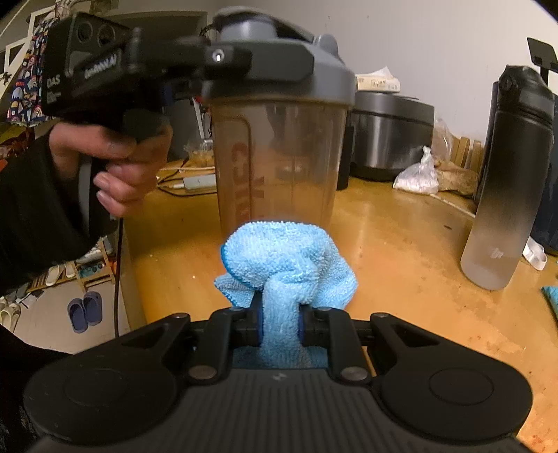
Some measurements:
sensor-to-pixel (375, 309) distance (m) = 0.204
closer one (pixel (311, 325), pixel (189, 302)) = pixel (311, 325)
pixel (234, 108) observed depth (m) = 0.118
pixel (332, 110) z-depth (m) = 0.122
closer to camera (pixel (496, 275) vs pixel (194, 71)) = pixel (194, 71)
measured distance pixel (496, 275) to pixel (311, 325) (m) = 0.251
